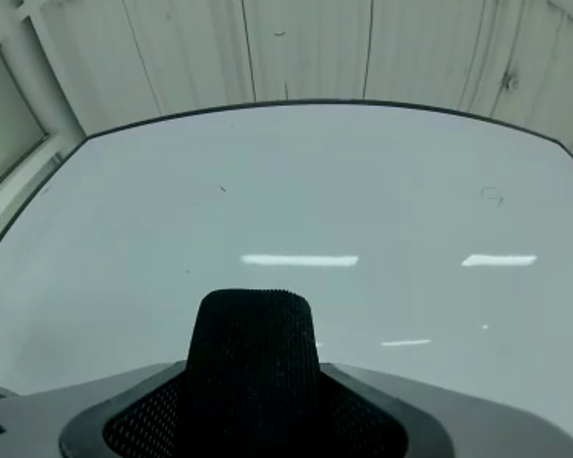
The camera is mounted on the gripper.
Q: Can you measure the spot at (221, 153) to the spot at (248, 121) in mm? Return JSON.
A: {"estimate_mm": 104}
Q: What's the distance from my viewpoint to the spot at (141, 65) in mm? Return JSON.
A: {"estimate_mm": 1220}
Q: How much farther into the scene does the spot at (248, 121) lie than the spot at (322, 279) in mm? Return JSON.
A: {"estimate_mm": 196}
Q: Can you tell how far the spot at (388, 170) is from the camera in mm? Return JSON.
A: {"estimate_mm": 266}
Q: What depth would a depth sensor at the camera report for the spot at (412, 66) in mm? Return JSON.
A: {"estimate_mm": 1320}
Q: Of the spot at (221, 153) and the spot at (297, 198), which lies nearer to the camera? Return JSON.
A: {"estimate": "spot at (297, 198)"}
